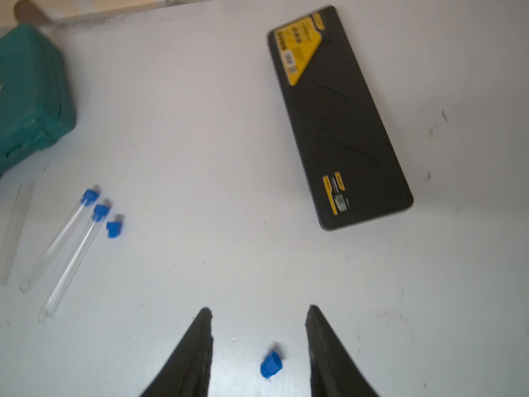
Turn the photo upside down with a half-turn. Is the blue stopper located at (272, 364) then to the right or left of the test tube located at (38, 269)?
A: left B: right
Answer: A
If the gripper slid straight sideways into the test tube located at (38, 269), which side of the test tube located at (38, 269), as the camera sees it, would not take the hit, left or right?
A: right B: left
Answer: B
Suppose you tipped the photo onto its side so its top edge faced right. Which of the test tube located at (38, 269) or the blue stopper located at (272, 364) would sit nearer the right edge?
A: the blue stopper B: the test tube
Answer: B
